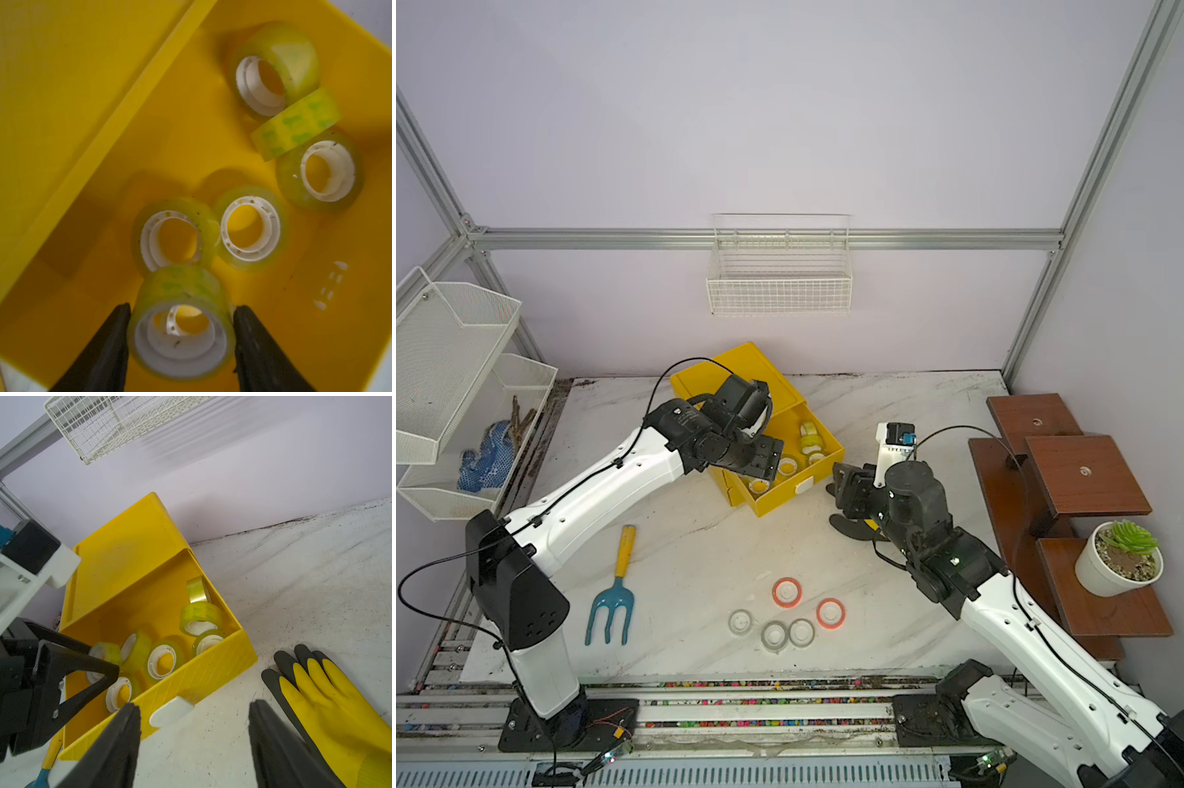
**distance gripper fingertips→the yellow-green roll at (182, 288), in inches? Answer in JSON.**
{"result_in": 0.8}

